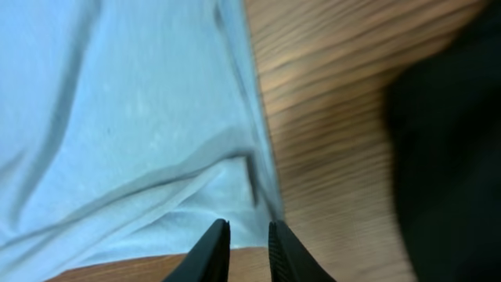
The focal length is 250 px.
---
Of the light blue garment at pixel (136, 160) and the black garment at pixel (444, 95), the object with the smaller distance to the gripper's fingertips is the black garment.
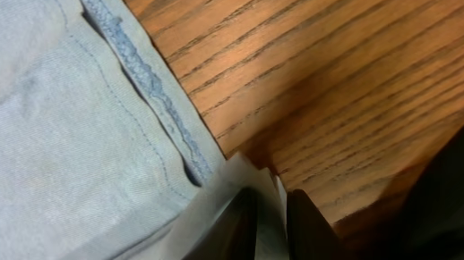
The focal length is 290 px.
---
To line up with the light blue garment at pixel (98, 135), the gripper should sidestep left.
